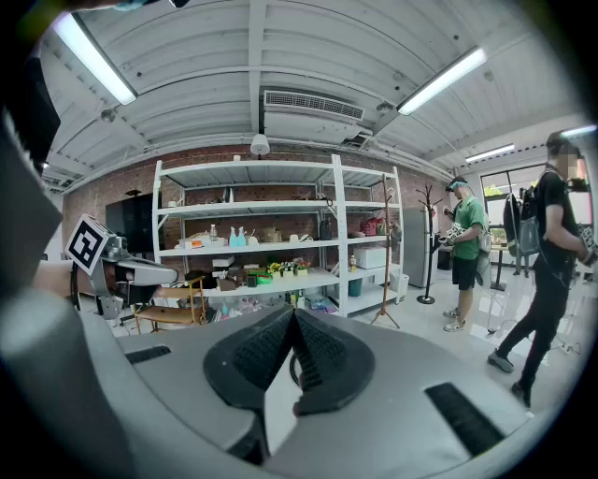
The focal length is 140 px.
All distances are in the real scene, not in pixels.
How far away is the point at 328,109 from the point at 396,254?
2.678 metres

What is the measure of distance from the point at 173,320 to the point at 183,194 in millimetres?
1605

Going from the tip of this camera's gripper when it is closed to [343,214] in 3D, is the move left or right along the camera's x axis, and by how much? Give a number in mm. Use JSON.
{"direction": "right", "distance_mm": 527}

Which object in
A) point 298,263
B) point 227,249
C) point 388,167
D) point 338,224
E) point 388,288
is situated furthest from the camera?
point 388,167

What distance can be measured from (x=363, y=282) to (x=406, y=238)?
1226mm

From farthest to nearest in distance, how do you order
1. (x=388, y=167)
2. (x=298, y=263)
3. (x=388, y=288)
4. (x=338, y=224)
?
(x=388, y=167) → (x=388, y=288) → (x=298, y=263) → (x=338, y=224)

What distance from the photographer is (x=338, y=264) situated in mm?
1552

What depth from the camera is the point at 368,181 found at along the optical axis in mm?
1909

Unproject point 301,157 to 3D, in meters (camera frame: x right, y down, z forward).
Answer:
(0.094, -1.254, 2.002)

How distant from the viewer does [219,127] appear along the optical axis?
1731 millimetres

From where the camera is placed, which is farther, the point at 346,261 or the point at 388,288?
the point at 388,288

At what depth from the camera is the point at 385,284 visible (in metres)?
1.369

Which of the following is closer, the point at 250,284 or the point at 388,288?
the point at 250,284

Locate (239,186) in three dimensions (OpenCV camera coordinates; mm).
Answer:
(-776, -734, 1840)

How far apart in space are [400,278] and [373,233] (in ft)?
2.576

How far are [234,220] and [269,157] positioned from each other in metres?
1.050

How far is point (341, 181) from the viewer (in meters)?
1.457

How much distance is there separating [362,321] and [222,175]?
2.437 m

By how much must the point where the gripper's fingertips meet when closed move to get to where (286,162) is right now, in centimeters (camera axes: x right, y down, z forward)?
(-8.2, -82.5, 121.3)

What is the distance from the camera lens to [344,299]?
1508mm

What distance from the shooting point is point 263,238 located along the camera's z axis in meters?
1.778

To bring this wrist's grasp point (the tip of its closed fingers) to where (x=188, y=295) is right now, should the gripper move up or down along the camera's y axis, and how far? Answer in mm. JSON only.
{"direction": "down", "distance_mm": 419}

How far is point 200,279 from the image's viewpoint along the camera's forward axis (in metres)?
1.182

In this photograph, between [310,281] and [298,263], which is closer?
[310,281]

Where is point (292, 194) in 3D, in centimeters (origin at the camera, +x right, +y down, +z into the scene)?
(-3.3, -65.1, 199.3)

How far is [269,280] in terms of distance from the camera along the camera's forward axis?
4.771 feet

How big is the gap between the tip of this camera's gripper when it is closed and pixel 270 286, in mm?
1361
